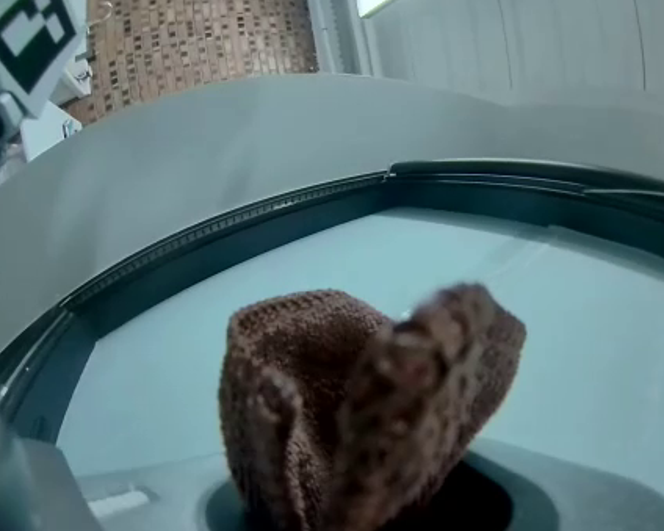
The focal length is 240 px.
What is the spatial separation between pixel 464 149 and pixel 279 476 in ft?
3.670

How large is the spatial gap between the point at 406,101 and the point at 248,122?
1.614 feet

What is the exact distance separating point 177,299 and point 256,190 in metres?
0.288

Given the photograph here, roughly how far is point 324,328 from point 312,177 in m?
0.597

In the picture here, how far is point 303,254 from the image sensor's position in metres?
0.427

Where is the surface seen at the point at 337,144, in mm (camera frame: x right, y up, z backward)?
(6, 319, -619)

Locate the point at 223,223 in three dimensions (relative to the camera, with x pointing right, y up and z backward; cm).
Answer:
(-21.0, 8.4, -46.1)

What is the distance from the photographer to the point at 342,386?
60 mm

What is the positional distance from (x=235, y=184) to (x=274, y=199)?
98 mm

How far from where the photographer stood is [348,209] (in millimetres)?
571

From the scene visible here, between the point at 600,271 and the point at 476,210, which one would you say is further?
the point at 476,210

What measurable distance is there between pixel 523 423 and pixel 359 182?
0.584 meters

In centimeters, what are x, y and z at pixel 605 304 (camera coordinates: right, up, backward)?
(24.5, -2.3, -12.7)

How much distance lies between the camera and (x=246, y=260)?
19.20 inches

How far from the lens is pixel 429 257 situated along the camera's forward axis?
29.5 centimetres

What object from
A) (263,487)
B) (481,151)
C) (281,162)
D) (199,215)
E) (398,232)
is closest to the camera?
(263,487)

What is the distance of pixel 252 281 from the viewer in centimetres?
37.2

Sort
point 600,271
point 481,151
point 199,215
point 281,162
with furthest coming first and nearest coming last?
point 481,151, point 281,162, point 199,215, point 600,271

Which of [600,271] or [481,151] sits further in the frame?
[481,151]

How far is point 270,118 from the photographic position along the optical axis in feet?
1.729

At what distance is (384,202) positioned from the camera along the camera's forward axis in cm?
61.6

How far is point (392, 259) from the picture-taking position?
0.318 metres

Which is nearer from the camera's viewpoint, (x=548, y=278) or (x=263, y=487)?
(x=263, y=487)
